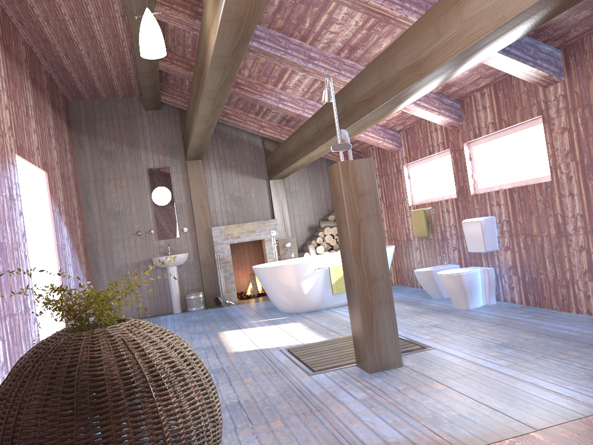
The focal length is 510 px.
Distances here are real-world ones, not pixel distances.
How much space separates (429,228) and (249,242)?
4.26m

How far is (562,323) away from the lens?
4.16 m

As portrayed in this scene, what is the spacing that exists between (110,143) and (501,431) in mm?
7568

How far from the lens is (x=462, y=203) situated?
5.89 metres

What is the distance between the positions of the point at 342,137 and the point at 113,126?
5.68 m

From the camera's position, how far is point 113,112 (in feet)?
27.7

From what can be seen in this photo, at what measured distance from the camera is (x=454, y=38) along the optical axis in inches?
126

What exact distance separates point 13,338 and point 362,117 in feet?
11.4

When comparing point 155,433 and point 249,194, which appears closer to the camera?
point 155,433

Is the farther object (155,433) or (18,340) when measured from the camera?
(18,340)

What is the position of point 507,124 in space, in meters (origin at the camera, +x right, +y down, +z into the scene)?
(2.04, -0.95, 4.96)

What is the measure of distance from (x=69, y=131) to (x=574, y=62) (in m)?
6.99

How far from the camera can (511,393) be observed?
2.80 metres

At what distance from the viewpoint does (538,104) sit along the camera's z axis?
14.9ft

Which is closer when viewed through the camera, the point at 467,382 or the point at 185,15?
the point at 467,382

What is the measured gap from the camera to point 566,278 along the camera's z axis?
449cm

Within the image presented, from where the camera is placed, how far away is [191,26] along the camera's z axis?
5.14 m

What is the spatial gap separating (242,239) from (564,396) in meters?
6.43

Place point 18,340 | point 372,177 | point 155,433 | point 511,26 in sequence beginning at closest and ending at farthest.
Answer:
point 155,433 → point 511,26 → point 372,177 → point 18,340

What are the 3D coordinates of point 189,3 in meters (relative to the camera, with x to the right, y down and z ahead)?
(-1.05, -2.15, 5.06)

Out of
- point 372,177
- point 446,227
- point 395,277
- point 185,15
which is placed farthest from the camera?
point 395,277

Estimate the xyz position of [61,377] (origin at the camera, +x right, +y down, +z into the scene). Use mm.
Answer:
(-867, 572, 1896)

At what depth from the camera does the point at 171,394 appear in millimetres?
1978
